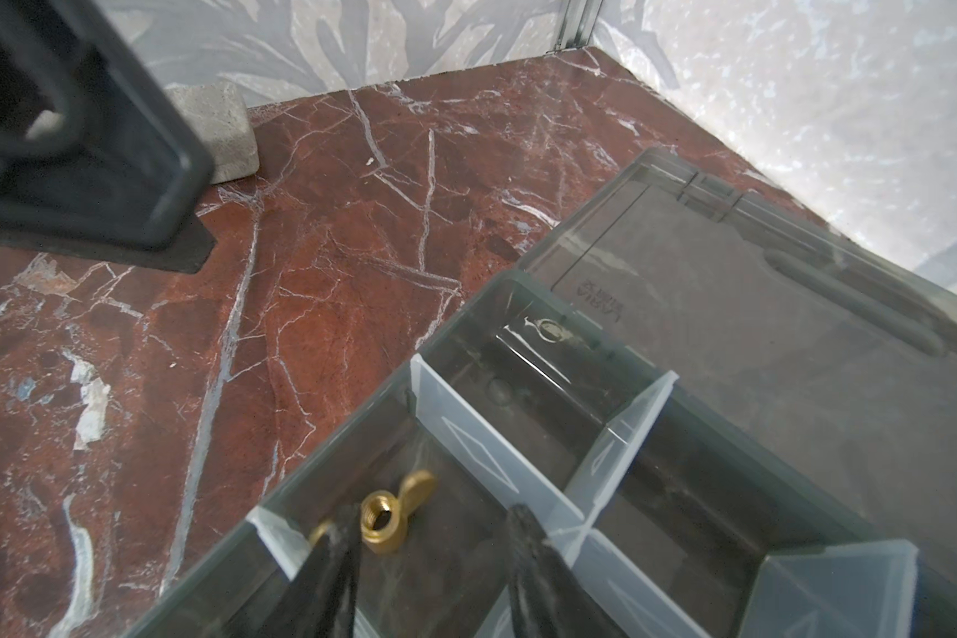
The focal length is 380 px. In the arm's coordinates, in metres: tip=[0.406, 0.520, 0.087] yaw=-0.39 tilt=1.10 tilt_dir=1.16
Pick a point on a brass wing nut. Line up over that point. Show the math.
Brass wing nut: at (388, 509)
Going straight down, the gripper lands at: (416, 552)
Offset right in the picture ~ -0.011 m
Offset up in the picture ~ 0.012 m
Picture right, in the arm's axes = (cos(yaw), sin(yaw)) = (cos(-0.39), sin(-0.39)) = (0.925, -0.380)
Picture up, in the arm's axes = (-sin(yaw), cos(yaw)) = (0.380, 0.925)
Move = offset right * picture right + offset up * picture up = -0.011 * (0.925, -0.380) + 0.012 * (0.380, 0.925) = (-0.006, 0.015) m
Target = tip + move = (0.406, 0.520) + (-0.006, 0.015) = (0.400, 0.535) m
Length of the move = sqrt((-0.006)**2 + 0.015**2) = 0.016 m
Already lined up (within 0.02 m)? 0.016 < 0.02, so yes
